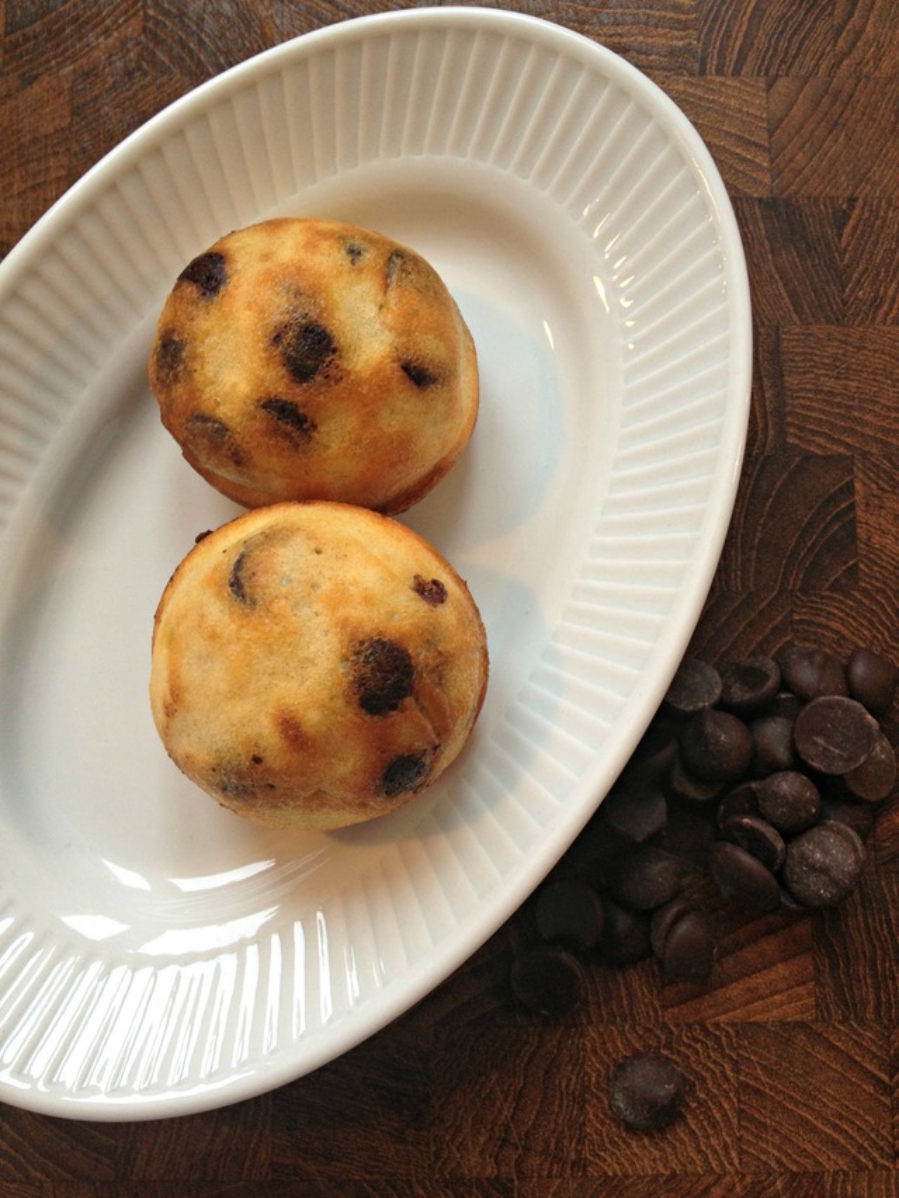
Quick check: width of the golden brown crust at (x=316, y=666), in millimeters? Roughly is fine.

49

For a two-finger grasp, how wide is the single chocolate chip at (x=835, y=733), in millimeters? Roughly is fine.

14

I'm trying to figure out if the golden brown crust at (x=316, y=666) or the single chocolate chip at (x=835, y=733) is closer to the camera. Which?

golden brown crust

